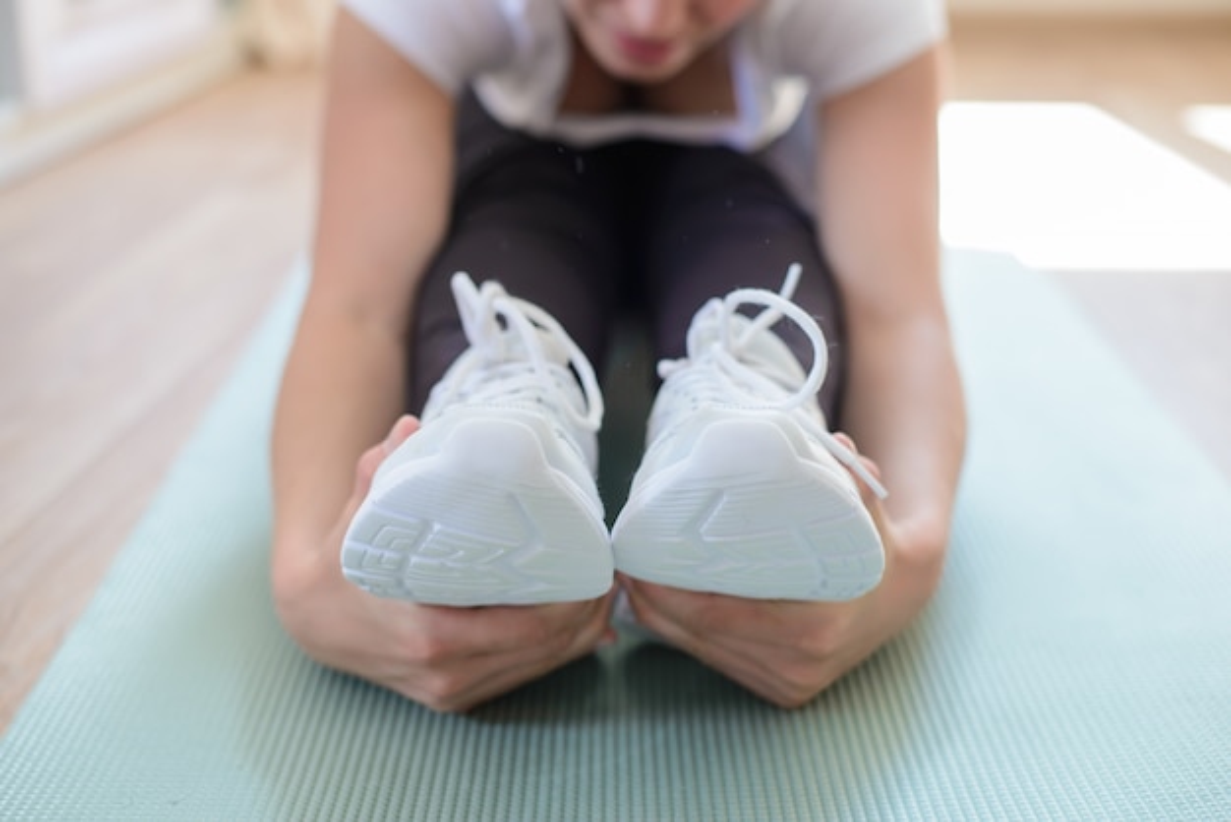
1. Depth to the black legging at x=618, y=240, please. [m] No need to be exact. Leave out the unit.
1.15
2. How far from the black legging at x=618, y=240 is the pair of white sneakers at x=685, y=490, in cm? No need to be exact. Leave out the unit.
40
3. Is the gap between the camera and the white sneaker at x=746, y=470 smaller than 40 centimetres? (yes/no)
no
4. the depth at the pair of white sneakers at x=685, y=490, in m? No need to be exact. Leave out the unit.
0.78
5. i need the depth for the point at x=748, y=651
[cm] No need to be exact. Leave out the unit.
89
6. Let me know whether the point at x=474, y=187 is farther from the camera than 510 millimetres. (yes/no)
yes
